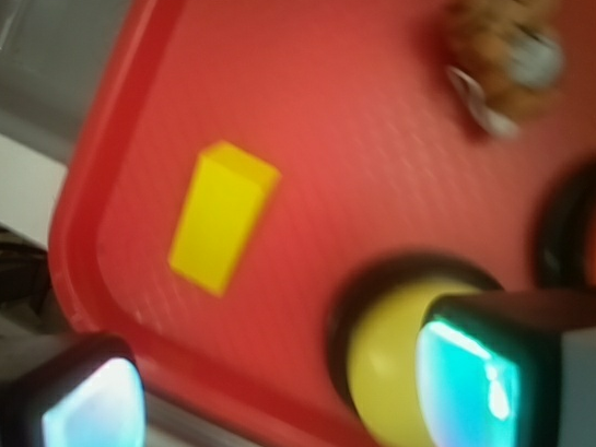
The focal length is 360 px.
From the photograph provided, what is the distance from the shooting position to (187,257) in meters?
0.162

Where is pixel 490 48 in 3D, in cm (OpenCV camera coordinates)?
(7.0, -6.3, 12.9)

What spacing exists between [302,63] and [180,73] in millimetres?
57

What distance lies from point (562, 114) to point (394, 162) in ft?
0.255

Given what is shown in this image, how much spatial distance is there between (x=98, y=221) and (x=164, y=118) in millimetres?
59

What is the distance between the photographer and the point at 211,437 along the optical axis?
0.536ft

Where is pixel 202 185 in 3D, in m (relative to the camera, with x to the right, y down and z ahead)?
(-0.039, -0.016, 0.148)

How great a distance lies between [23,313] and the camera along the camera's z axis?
173mm

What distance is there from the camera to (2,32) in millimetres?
190

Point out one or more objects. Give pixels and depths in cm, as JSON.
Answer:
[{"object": "wedge", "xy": [222, 214], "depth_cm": 15.1}, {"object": "yellow button", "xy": [396, 378], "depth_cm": 13.3}]

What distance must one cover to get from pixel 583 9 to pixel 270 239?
0.587 feet

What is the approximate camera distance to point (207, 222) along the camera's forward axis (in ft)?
0.505

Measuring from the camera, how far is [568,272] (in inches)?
5.64

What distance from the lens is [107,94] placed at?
0.487ft

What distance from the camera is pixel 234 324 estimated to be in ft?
0.552
